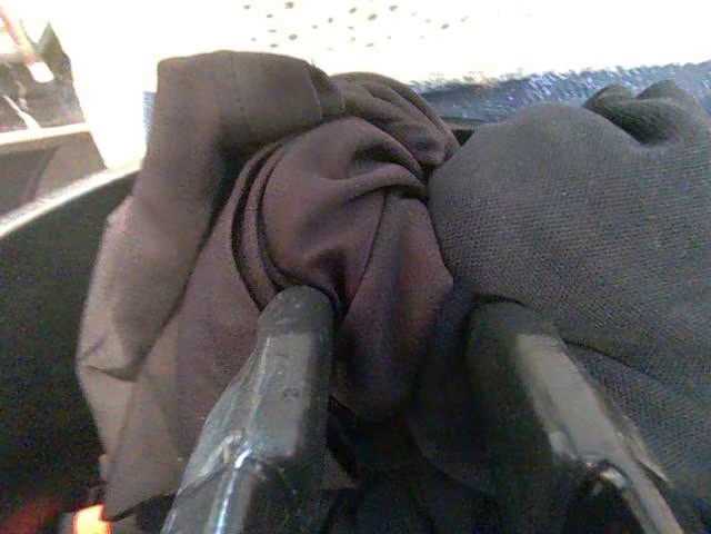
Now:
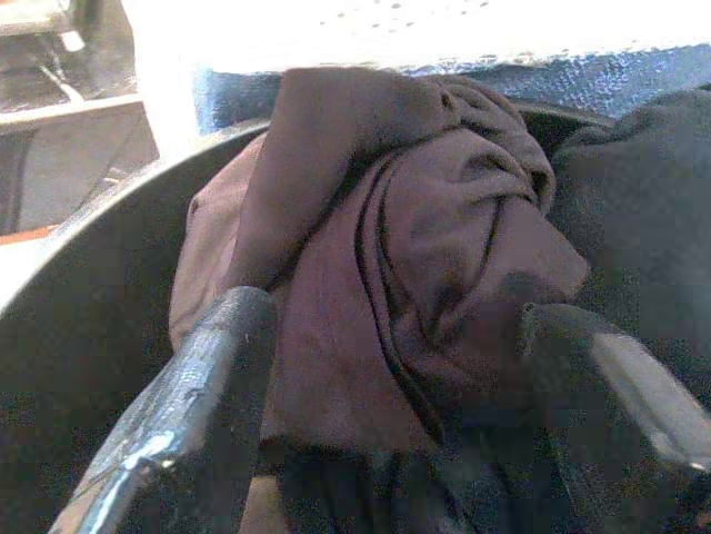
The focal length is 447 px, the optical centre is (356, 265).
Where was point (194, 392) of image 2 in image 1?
on the gripper
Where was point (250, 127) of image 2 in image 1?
hidden
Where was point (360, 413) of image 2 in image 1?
hidden
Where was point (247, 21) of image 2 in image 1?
[178, 41]
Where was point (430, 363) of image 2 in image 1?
hidden
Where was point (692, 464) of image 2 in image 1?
on the gripper
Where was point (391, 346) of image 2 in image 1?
hidden
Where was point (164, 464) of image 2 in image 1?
on the gripper
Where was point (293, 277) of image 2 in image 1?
[184, 304]
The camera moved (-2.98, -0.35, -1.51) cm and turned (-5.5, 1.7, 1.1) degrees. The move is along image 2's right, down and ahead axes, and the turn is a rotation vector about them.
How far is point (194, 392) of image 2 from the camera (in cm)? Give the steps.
Same point in image 1: it moves with the camera, so can't triangulate
Depth by eye ≈ 6.2 cm
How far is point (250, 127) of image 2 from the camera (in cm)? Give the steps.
Same point in image 1: hidden, so can't triangulate
Depth by eye ≈ 19.3 cm
